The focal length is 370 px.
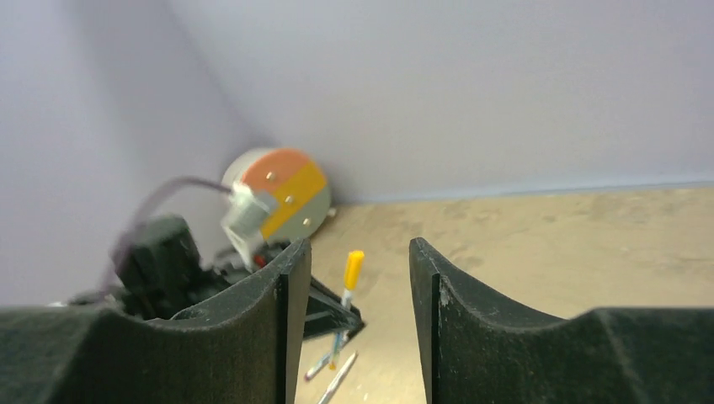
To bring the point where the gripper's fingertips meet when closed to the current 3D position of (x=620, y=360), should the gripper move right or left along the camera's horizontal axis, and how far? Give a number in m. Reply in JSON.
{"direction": "right", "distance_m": 0.025}

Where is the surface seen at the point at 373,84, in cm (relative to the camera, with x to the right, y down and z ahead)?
(2.1, -26.0, 77.1)

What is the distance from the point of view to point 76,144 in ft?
2.333

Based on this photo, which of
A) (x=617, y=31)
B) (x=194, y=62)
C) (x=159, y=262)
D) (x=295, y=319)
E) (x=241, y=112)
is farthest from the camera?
(x=241, y=112)

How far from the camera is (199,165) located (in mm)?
919

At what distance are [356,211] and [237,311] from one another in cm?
90.4

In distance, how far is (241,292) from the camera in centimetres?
9.0

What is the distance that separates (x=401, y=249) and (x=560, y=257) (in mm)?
308

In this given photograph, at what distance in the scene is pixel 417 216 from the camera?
85.1 centimetres

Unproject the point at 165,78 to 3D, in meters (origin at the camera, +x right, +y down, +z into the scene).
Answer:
(-0.470, -0.304, 0.853)

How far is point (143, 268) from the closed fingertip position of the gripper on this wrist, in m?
0.275

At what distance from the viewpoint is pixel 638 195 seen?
0.632 meters

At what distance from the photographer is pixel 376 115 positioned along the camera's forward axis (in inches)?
32.29

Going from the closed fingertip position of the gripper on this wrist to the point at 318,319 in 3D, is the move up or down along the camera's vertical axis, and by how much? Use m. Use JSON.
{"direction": "down", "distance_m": 0.101}

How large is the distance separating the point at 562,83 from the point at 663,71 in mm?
136

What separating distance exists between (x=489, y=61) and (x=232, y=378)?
692mm

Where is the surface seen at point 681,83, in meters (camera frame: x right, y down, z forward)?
(0.480, -0.186, 0.541)

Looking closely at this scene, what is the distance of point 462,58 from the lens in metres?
0.657

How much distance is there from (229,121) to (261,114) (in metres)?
0.094

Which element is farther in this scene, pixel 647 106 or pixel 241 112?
pixel 241 112

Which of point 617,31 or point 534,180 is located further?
point 534,180

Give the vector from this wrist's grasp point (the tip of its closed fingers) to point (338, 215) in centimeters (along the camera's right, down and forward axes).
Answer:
(-6.6, 0.8, 84.9)

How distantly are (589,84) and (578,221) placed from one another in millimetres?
235

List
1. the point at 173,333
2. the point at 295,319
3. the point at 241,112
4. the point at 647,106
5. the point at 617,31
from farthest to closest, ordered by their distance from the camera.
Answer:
the point at 241,112
the point at 647,106
the point at 617,31
the point at 295,319
the point at 173,333

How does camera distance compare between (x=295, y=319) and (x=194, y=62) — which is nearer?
(x=295, y=319)

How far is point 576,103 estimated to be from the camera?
62.3 cm

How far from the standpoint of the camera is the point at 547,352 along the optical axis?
44mm
